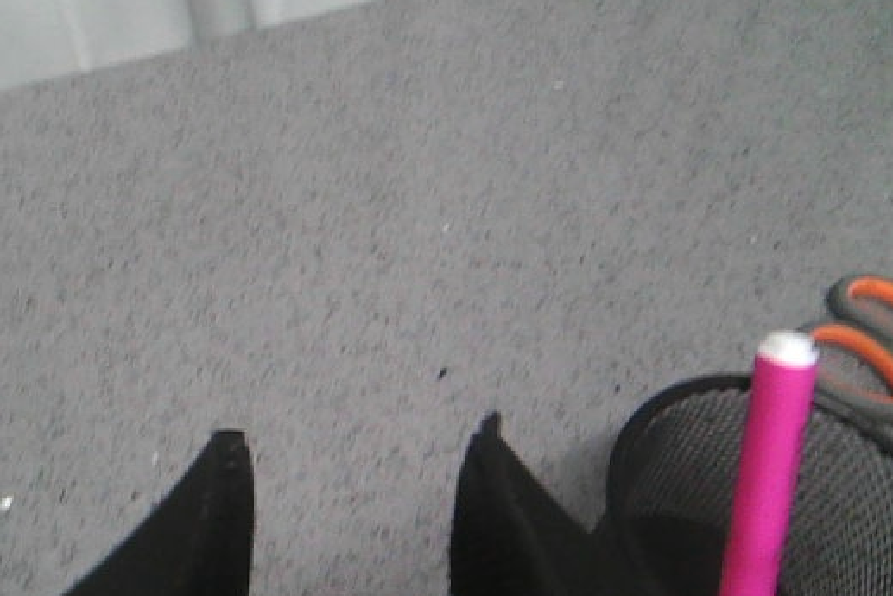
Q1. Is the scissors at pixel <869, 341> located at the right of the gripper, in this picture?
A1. yes

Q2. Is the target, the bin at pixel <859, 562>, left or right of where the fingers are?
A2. right

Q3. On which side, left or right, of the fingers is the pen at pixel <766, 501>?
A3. right

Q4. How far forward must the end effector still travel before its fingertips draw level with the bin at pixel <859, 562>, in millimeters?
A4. about 108 millimeters

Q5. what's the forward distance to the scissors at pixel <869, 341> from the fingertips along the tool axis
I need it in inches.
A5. about 9.1 inches

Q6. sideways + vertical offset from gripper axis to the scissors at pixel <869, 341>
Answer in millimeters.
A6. right 223 millimeters, then down 94 millimeters

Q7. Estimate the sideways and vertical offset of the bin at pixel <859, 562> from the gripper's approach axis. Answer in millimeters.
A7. right 151 millimeters, then down 105 millimeters

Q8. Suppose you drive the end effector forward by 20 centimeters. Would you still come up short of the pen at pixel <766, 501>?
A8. no

